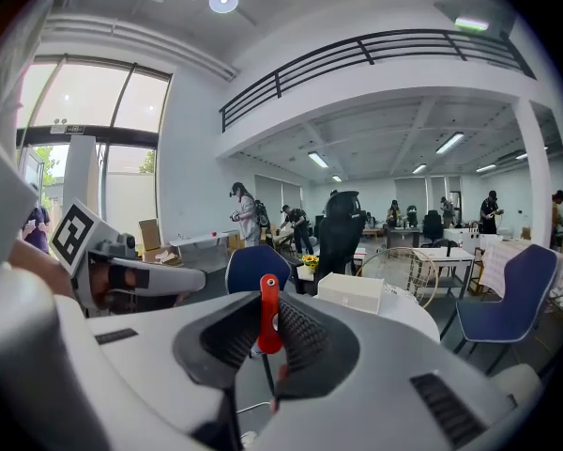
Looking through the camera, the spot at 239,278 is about 83 centimeters away.
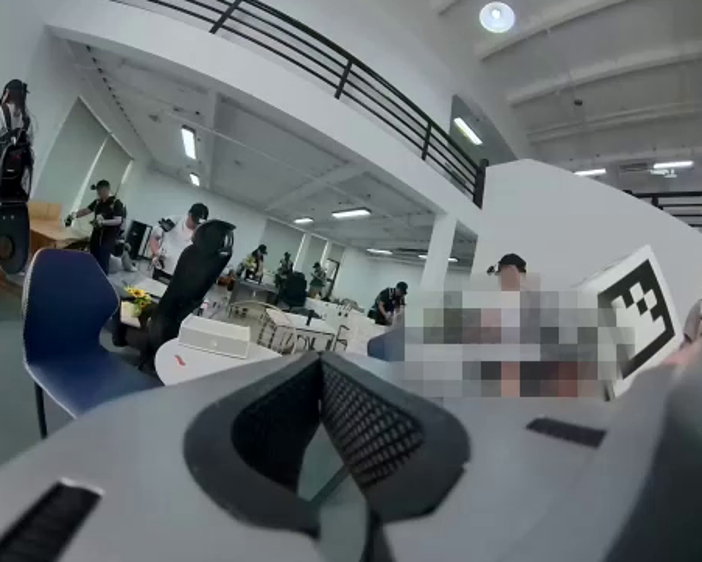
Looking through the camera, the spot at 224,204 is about 526 centimeters away.
